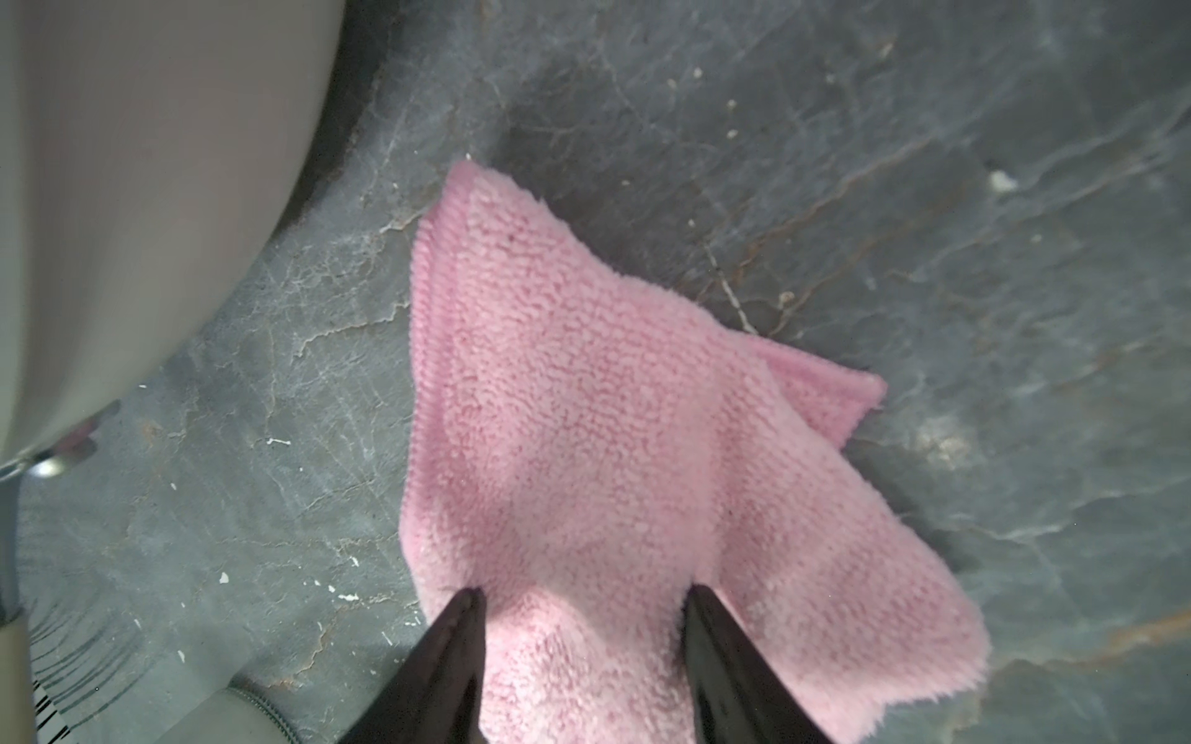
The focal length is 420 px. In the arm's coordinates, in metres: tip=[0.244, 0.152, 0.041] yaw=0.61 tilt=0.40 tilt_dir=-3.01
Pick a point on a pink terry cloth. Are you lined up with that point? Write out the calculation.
Pink terry cloth: pixel (626, 460)
Going straight down, the gripper lands at: (586, 607)
Error right in the picture ~ 0.005 m
Error up in the picture ~ 0.031 m
Picture right, in the arm's axes = (cos(yaw), sin(yaw)) = (cos(0.61), sin(0.61)) = (0.820, 0.573)
Picture up, in the arm's axes = (-sin(yaw), cos(yaw)) = (-0.573, 0.820)
Move = error right * picture right + error up * picture up = 0.005 * (0.820, 0.573) + 0.031 * (-0.573, 0.820) = (-0.014, 0.028) m
Goal = tip + move = (0.244, 0.152) + (-0.014, 0.028) = (0.230, 0.180) m
Length of the move = sqrt((-0.014)**2 + 0.028**2) = 0.031 m
Lined up (within 0.02 m)? 0.031 >= 0.02, so no
